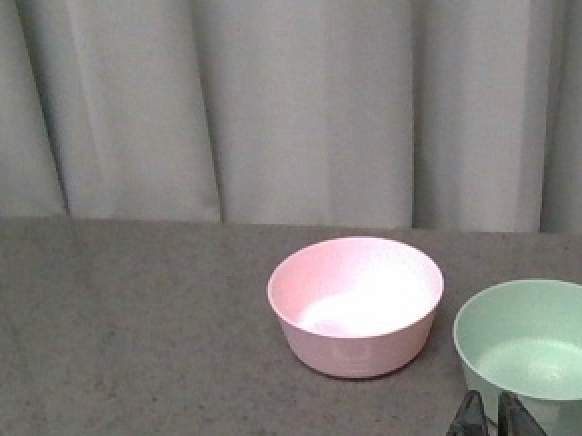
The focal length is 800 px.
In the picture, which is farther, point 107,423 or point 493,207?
point 493,207

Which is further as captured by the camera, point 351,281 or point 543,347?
point 351,281

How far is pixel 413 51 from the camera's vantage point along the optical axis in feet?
2.110

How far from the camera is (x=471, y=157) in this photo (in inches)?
26.16

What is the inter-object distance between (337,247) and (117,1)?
253mm

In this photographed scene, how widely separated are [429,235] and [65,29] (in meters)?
0.343

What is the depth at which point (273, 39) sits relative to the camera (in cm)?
63.7

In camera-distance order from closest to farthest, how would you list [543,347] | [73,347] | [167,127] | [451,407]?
[451,407]
[543,347]
[73,347]
[167,127]

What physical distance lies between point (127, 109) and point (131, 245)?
4.57 inches

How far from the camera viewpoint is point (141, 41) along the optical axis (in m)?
0.650

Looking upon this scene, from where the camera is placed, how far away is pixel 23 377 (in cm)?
56.5

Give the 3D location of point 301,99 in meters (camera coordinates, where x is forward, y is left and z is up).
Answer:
(0.656, -0.010, 0.097)

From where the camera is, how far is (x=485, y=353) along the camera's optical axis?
1.706 ft

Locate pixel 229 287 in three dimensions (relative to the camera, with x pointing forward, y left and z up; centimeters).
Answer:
(63.6, 4.7, -5.4)

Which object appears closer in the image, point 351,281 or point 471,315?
point 471,315

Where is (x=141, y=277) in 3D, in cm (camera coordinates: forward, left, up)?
(66.2, 11.8, -4.8)

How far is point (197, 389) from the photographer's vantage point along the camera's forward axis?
535mm

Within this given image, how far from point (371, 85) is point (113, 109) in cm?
21.6

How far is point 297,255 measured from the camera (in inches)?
22.83

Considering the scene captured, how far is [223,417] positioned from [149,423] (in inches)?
1.80

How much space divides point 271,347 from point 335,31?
243 mm

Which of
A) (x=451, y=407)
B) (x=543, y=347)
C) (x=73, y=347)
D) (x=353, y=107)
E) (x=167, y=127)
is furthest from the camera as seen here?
(x=167, y=127)

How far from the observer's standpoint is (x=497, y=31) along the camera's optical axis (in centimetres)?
60.2
